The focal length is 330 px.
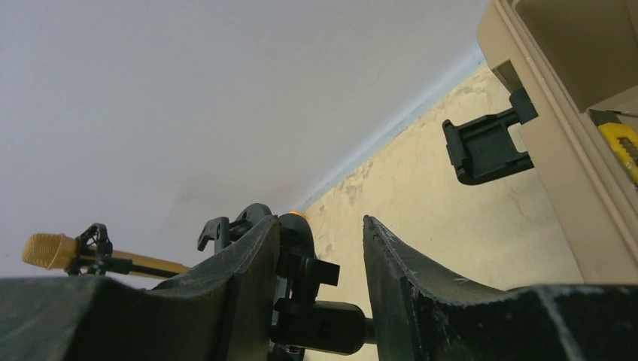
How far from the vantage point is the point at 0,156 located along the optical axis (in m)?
0.468

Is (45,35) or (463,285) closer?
(463,285)

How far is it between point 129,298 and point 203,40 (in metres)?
0.414

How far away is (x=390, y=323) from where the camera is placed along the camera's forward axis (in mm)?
92

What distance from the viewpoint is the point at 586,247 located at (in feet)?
0.460

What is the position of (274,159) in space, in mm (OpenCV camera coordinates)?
(-86, -43, 555)

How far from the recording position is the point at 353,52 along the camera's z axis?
431 mm

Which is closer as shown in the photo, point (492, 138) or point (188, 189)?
point (492, 138)

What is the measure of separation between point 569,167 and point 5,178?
0.702 metres

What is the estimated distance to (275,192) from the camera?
0.620 m

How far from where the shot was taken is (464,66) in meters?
0.461

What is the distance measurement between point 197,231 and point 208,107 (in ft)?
1.031

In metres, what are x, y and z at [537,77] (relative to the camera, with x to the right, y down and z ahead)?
(0.120, -0.060, 0.182)

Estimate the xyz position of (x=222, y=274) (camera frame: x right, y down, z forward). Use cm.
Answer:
(-2.6, 2.3, 8.4)

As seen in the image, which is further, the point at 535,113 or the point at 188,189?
the point at 188,189

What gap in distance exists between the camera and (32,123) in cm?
43.7

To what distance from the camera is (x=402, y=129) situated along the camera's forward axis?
505mm

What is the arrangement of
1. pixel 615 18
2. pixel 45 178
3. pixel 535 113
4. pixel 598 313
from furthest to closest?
pixel 45 178, pixel 615 18, pixel 535 113, pixel 598 313

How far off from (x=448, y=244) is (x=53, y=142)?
557 millimetres

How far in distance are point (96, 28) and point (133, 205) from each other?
0.325 metres

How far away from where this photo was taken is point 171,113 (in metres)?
0.460

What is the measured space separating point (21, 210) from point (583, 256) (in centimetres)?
76.0

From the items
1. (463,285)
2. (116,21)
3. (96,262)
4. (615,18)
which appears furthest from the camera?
(96,262)
